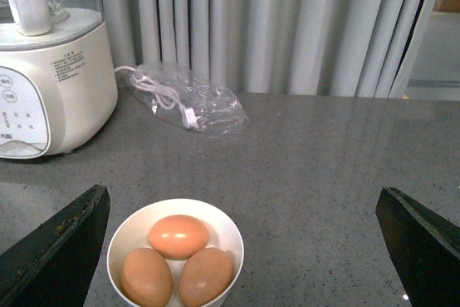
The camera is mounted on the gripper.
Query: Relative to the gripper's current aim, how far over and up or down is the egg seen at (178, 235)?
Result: Left by 1.5 in and down by 6.9 in
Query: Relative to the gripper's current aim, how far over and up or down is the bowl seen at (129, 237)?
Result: Left by 3.3 in and down by 7.0 in
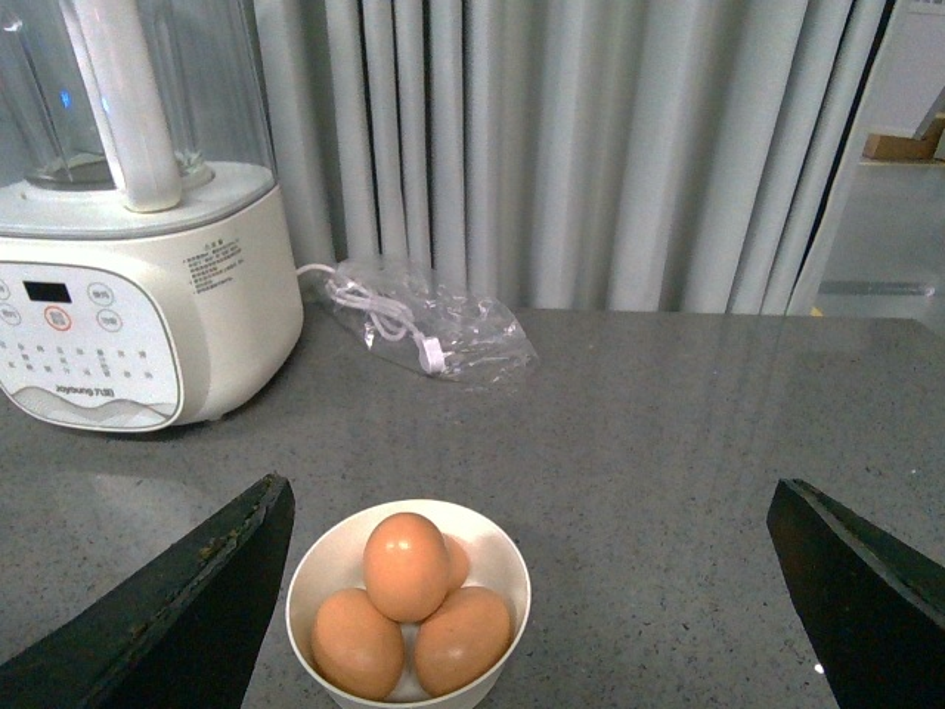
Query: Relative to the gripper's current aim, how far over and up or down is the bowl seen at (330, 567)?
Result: Left by 3.3 in and down by 7.0 in
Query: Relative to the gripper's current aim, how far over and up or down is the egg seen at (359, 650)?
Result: Left by 2.4 in and down by 6.9 in
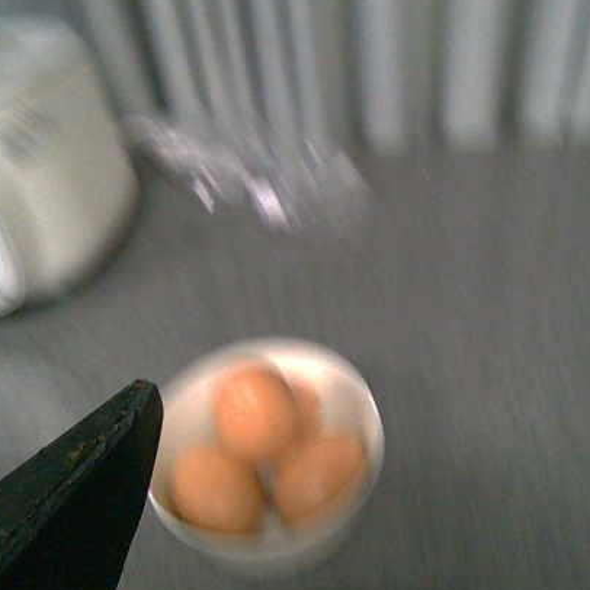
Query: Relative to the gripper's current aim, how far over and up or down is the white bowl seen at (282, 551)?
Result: Left by 1.3 in and down by 6.4 in
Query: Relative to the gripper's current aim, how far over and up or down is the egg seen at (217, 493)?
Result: Left by 2.6 in and down by 6.1 in
